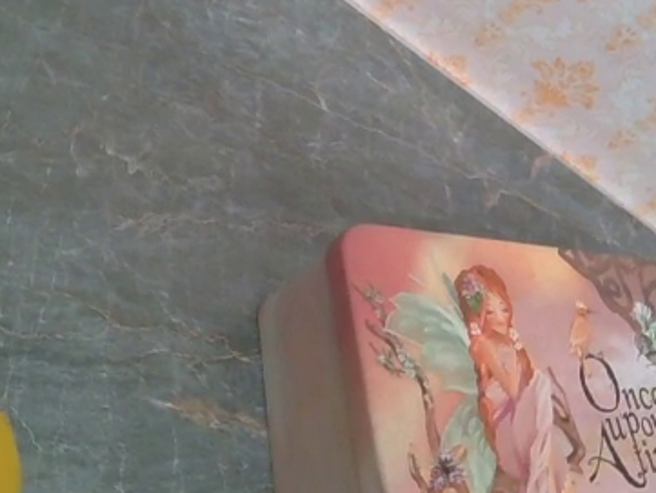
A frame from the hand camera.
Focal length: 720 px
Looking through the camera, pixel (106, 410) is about 30.2cm away.
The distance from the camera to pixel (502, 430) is 29.3cm.
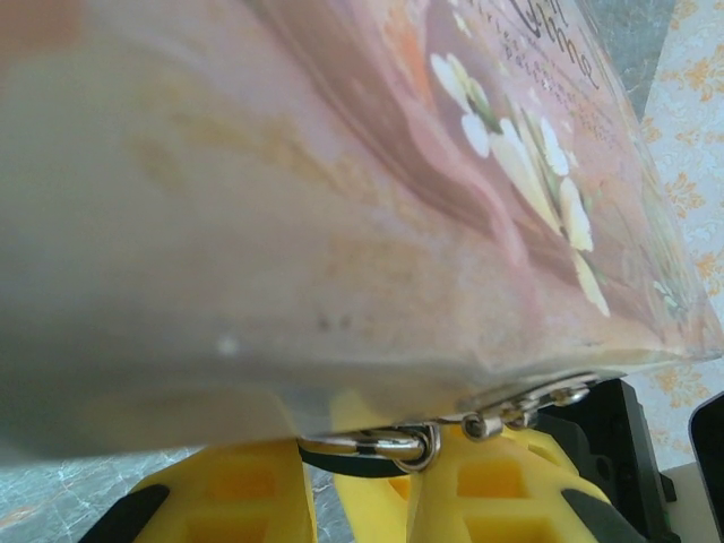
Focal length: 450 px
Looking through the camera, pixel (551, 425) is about 13.4cm away.
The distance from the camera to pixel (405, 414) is 6.2cm.
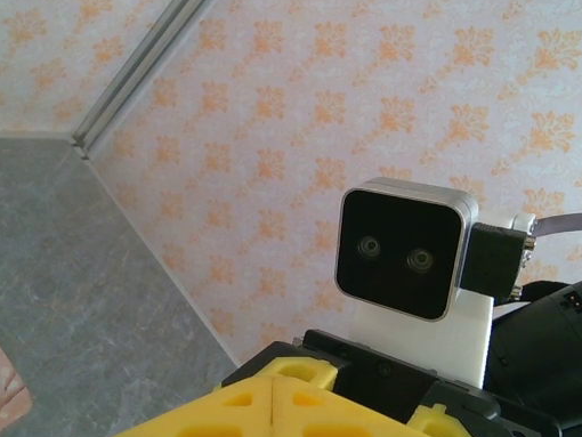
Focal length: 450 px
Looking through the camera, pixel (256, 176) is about 71.1cm away.
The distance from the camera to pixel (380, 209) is 14.7cm.
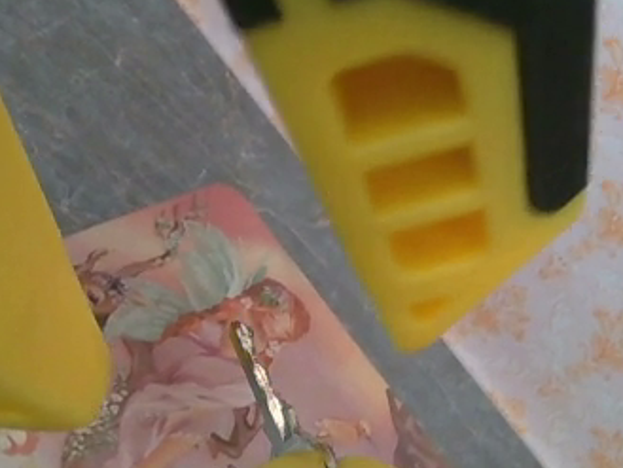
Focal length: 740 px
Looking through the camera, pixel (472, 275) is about 8.0cm away.
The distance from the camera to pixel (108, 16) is 53.8cm.
